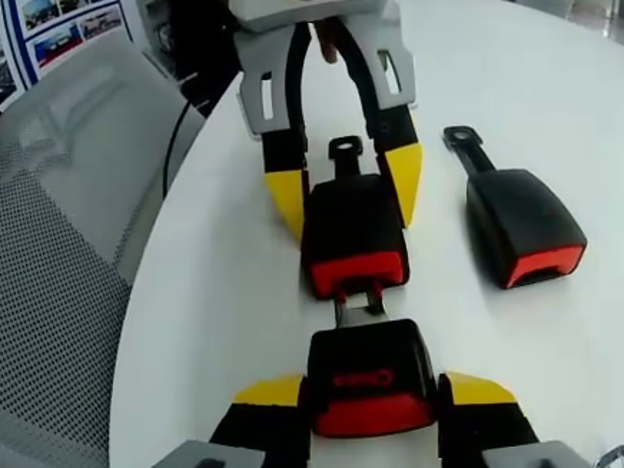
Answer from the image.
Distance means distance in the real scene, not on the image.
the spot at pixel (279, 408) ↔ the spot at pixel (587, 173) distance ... 27.2 cm.
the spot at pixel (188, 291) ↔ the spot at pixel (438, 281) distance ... 15.7 cm.
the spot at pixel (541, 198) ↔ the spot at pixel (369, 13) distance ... 14.1 cm.
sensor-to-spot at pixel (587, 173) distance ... 16.9 cm.
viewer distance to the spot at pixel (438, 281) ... 15.0 cm.
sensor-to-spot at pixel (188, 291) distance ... 19.1 cm.
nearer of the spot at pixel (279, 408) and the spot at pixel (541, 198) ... The spot at pixel (279, 408).
